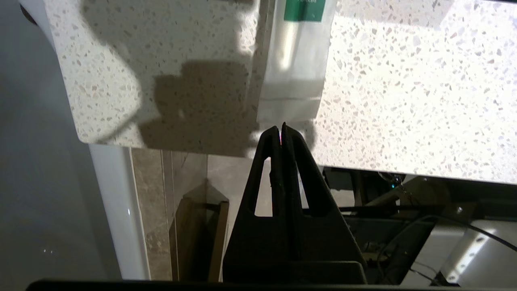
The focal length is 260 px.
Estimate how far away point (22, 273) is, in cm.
130.3
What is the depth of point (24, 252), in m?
1.232
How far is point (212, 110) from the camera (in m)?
0.215
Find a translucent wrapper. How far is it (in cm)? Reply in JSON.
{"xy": [291, 91], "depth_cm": 15.6}
